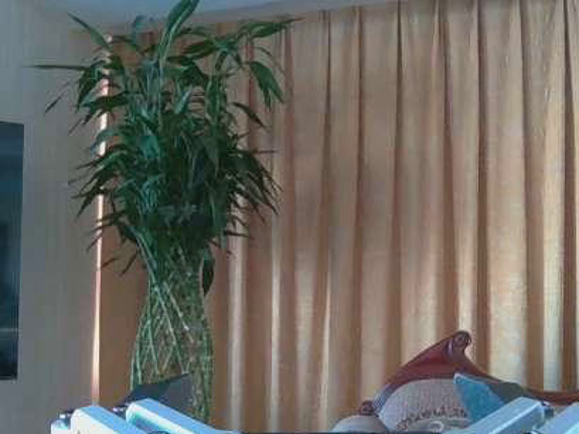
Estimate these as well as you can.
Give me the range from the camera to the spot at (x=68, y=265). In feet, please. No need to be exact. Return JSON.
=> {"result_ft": 9}
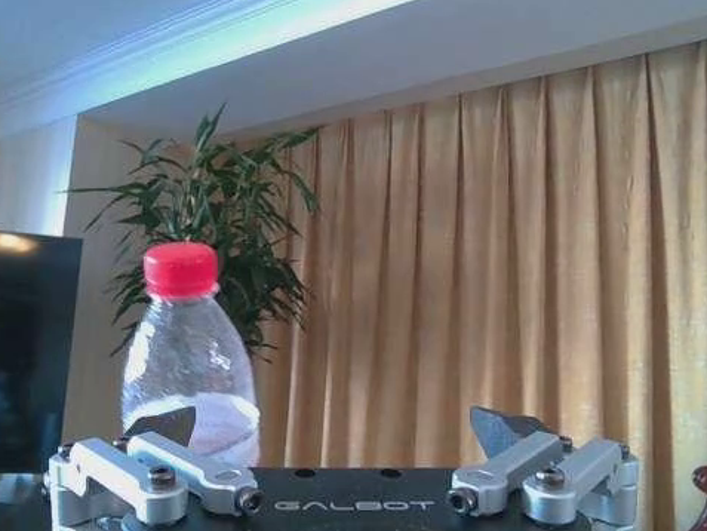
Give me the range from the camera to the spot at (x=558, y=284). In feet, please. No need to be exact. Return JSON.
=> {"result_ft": 7}
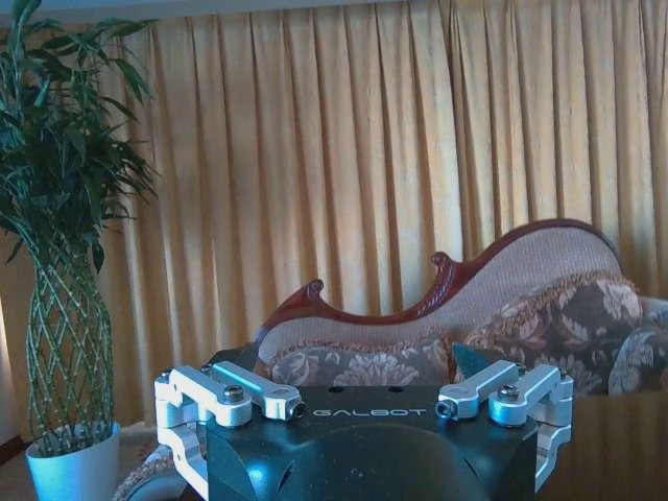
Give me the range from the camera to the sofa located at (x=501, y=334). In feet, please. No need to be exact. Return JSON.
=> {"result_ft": 5}
